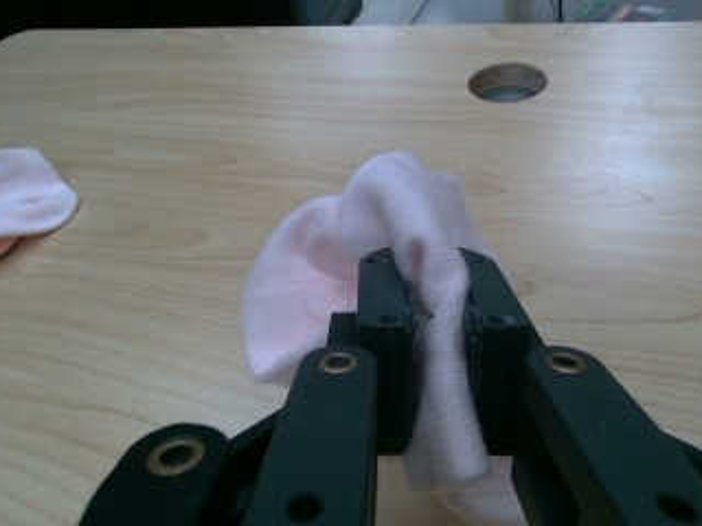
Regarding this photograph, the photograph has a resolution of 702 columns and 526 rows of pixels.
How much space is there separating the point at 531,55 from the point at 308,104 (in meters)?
0.156

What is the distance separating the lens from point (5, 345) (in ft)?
0.769

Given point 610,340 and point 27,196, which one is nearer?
point 610,340

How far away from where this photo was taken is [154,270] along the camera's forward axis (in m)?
0.248

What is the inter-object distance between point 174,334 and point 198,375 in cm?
2.8

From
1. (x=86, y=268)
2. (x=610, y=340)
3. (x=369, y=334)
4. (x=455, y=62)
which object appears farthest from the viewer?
(x=455, y=62)

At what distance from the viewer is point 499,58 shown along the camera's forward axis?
12.65 inches

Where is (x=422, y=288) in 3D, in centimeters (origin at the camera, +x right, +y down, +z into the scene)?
(1.4, 0.5, 9.2)

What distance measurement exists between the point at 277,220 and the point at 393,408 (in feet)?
0.614

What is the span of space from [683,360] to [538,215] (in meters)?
0.087

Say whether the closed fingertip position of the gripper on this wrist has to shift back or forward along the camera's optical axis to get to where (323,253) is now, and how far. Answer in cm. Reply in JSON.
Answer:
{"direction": "forward", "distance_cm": 3.6}

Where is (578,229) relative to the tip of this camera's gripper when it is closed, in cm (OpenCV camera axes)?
(8.6, -2.2, 9.7)

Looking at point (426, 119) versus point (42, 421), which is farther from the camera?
point (426, 119)

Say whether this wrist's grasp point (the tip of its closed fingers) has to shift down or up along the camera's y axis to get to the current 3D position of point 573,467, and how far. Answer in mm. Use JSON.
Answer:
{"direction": "down", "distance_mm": 18}

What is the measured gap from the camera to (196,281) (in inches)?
9.31

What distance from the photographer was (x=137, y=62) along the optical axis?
43.3 cm

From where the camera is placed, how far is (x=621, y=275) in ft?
0.617

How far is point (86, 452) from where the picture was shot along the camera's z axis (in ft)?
0.615

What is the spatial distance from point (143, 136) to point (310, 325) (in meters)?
0.263

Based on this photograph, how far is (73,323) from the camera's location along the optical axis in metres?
0.235

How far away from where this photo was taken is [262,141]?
30.8cm

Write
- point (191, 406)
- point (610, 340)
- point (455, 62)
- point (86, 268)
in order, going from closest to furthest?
1. point (610, 340)
2. point (191, 406)
3. point (86, 268)
4. point (455, 62)

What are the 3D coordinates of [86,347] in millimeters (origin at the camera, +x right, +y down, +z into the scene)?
(-118, 38, 223)

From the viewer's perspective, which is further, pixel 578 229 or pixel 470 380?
pixel 578 229

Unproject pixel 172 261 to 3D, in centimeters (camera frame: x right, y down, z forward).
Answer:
(-9.0, -0.1, 24.9)

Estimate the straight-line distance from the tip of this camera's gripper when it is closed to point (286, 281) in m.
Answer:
0.054

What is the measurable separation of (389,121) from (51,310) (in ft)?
0.689
